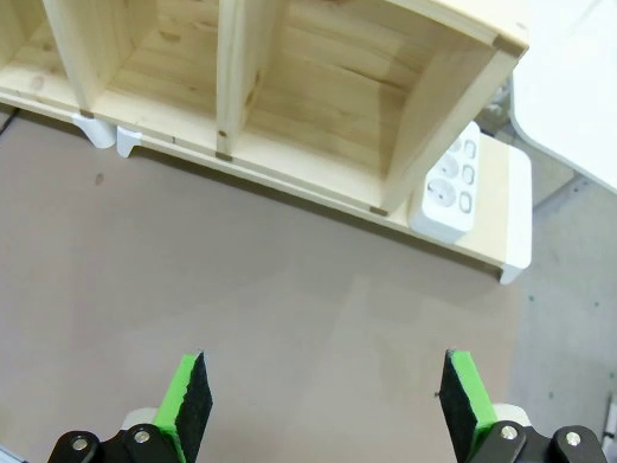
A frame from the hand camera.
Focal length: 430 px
distance from point (570,307) to the strip near (454,186) in inches?
=> Around 61.5 inches, point to point.
Can you tell if point (570,307) is more than 30 inches away from the camera?
=> yes
Less than 120 inches from the camera: is that where point (593,186) is?
=> yes
Which one's further back, the strip near (454,186) or point (462,108)?
=> The strip near (454,186).
Check: point (261,94) nearer than 9 inches to camera?
=> no
Given point (281,377) and point (556,134), return the one closer to the camera.
=> Point (281,377), I think.
Estimate the camera's range to point (135,213). (Unit: inches)
=> Maybe 19.7 inches.
